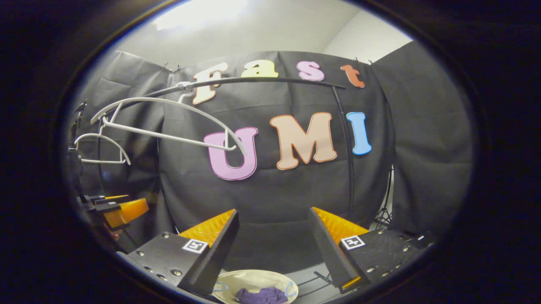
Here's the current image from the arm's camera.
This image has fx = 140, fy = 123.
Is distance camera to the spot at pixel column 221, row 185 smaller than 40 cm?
no
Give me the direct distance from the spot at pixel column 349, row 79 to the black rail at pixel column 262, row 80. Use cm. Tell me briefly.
approx 87.2 cm
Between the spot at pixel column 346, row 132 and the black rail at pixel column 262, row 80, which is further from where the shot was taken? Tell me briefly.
It's the spot at pixel column 346, row 132.
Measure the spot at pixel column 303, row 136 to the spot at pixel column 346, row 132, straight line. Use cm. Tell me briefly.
Roughly 31.2 cm in a straight line.
